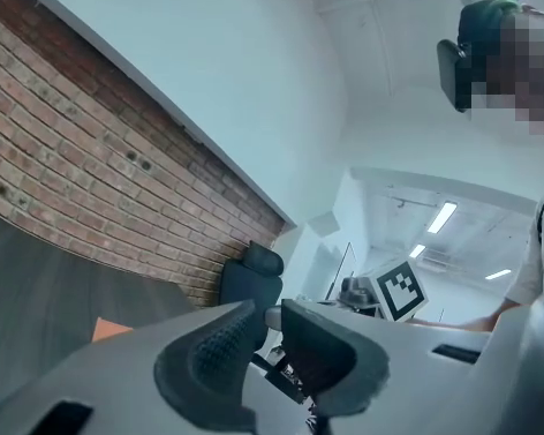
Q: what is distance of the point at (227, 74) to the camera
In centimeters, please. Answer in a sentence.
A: Along the camera's viewing axis, the point at (227, 74) is 60.8 centimeters out.
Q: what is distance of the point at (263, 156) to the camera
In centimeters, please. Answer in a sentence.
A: Along the camera's viewing axis, the point at (263, 156) is 89.8 centimeters out.
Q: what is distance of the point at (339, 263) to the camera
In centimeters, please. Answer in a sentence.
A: Along the camera's viewing axis, the point at (339, 263) is 244.0 centimeters out.
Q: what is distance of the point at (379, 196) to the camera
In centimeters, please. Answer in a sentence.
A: Along the camera's viewing axis, the point at (379, 196) is 309.7 centimeters out.
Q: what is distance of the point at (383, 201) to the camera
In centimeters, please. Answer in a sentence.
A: Along the camera's viewing axis, the point at (383, 201) is 315.0 centimeters out.
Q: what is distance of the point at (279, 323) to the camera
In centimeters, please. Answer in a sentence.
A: Along the camera's viewing axis, the point at (279, 323) is 18.0 centimeters out.
